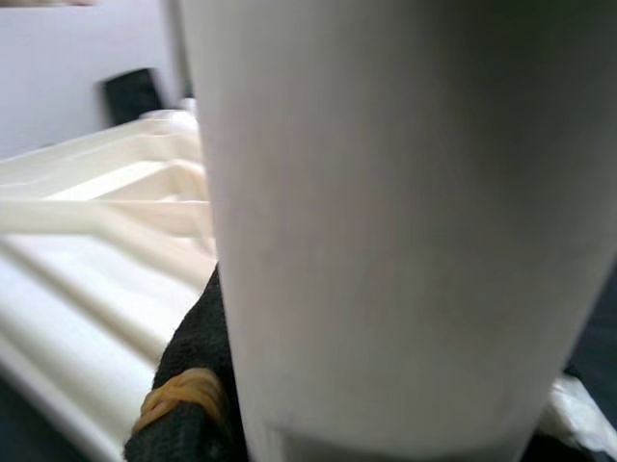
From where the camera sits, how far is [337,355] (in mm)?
63

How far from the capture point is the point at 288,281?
61 mm

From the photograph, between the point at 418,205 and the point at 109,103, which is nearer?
the point at 418,205

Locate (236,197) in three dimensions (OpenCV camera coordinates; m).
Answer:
(-0.011, -0.004, 0.061)

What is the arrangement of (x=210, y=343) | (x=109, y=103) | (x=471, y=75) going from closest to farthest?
(x=471, y=75) → (x=210, y=343) → (x=109, y=103)

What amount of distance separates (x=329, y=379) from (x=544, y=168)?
0.045 meters

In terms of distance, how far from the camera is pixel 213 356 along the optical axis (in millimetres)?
68

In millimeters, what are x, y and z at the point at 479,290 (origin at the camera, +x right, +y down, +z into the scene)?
(25, 9, 56)

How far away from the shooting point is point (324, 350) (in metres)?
0.063

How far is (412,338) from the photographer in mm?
59

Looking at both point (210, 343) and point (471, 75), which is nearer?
point (471, 75)

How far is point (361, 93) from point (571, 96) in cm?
2.6

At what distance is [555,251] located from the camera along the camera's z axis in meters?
0.056

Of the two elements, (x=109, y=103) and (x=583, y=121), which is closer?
(x=583, y=121)

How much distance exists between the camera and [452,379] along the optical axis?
62mm

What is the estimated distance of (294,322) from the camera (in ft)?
0.206

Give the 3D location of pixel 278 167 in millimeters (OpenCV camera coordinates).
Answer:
(-4, -8, 56)

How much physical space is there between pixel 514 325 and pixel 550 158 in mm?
26

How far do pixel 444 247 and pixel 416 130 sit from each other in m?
0.017

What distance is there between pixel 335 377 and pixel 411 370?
0.49 inches

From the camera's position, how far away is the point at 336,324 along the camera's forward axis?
6.1 cm

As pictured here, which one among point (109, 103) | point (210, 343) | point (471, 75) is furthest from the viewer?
point (109, 103)
